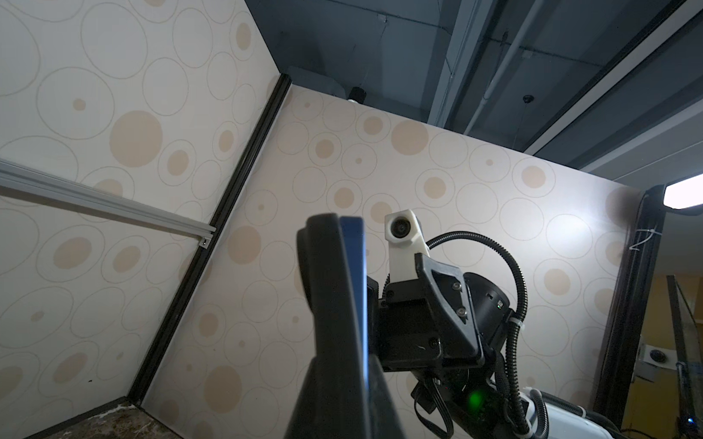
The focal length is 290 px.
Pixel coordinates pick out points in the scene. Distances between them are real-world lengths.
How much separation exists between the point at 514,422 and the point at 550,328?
51.3cm

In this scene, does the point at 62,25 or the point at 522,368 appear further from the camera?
the point at 522,368

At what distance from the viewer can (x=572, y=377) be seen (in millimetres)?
681

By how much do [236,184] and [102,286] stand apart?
386 millimetres

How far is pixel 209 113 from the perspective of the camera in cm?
68.3

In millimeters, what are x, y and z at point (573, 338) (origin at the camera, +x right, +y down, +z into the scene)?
(510, 255, 694)

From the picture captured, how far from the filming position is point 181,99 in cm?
59.6

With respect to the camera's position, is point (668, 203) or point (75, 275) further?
point (668, 203)

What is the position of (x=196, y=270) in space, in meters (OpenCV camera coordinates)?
(-0.439, 0.133, 0.804)

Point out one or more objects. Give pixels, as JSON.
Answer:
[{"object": "blue phone", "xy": [354, 269]}]

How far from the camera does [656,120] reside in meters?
2.114

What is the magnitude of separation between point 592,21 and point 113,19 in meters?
3.104

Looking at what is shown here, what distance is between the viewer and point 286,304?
2.568ft

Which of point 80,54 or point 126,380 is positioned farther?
point 126,380

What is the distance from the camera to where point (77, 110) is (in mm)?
434

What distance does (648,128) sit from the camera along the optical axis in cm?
211.4

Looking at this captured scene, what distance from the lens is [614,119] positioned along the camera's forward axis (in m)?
2.568

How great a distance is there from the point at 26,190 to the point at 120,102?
19.1 cm
